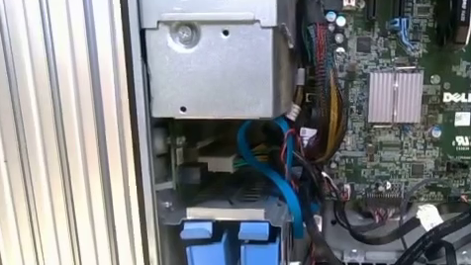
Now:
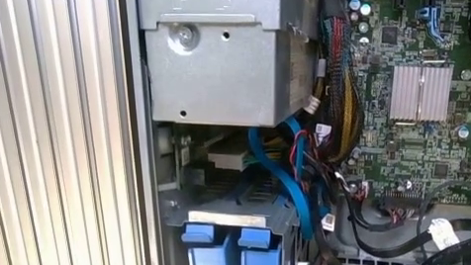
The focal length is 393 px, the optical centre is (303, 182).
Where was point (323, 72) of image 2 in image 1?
[302, 81]
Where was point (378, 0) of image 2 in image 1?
[352, 13]
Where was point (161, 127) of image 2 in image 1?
[157, 127]
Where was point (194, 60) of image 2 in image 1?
[194, 57]
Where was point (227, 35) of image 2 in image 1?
[226, 32]
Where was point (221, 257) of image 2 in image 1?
[219, 253]
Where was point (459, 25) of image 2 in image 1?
[426, 34]
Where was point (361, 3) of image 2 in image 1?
[337, 15]
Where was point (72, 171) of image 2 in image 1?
[45, 190]
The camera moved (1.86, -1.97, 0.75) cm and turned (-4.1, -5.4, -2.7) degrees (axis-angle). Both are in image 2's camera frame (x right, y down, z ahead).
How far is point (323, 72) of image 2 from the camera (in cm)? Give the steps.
Same point in image 1: (302, 81)
Lens distortion: small
With the camera's turn undone = (302, 81) rotated by (4.1, 5.4, 2.7) degrees = (345, 51)
Disparity in x = 345 - 323 = 22 px
Pixels from centre = 345 - 303 = 42 px
Depth = (focal length · move right - pixels from centre · move ahead) / disparity = (393 · 1.86 - 42 · 0.75) / 22 = (730.98 - 31.5) / 22 = 699.48 / 22 = 31.8 cm
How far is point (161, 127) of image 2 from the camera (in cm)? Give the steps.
Same point in image 1: (157, 127)
Lens distortion: small
With the camera's turn undone = (157, 127) rotated by (4.1, 5.4, 2.7) degrees = (200, 94)
Disparity in x = 200 - 161 = 39 px
Pixels from centre = 200 - 303 = -103 px
Depth = (focal length · move right - pixels from centre · move ahead) / disparity = (393 · 1.86 - (-103) · 0.75) / 39 = (730.98 - (-77.25)) / 39 = 808.23 / 39 = 20.7 cm
